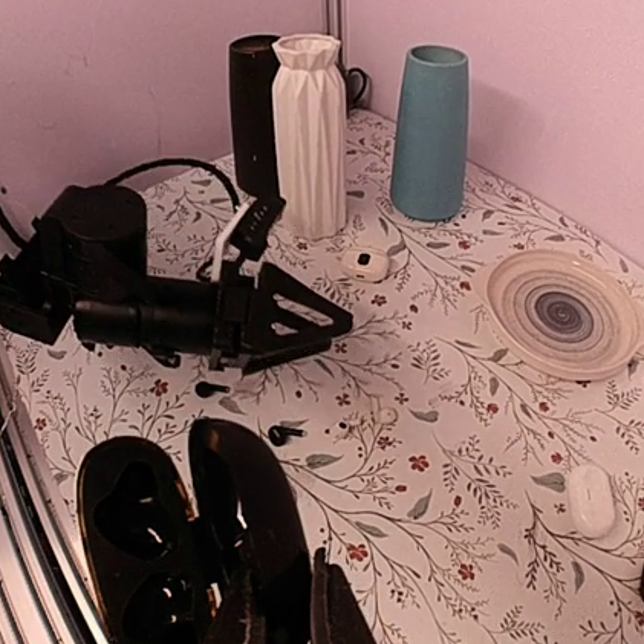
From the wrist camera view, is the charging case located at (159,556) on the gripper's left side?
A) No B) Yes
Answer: B)
